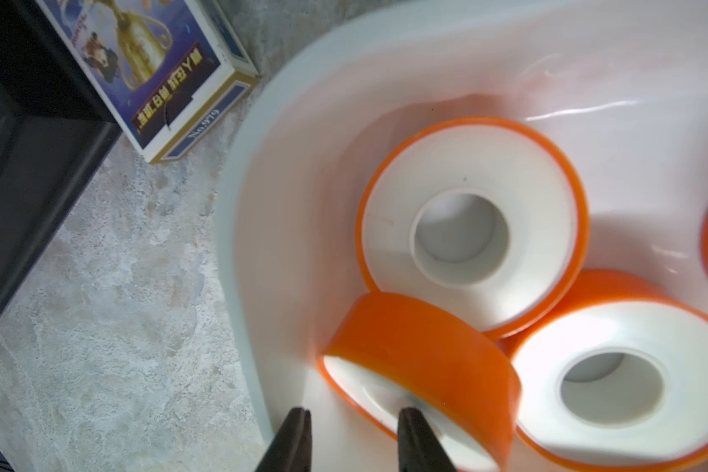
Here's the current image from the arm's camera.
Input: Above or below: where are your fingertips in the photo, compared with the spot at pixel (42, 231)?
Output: Below.
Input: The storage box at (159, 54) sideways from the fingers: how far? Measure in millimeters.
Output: Left 77 mm.
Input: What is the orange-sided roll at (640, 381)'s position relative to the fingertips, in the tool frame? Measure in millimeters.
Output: Right 107 mm, up 1 mm and forward 13 mm.
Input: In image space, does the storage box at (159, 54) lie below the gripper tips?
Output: No.
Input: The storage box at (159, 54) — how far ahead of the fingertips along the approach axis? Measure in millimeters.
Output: 72 mm.
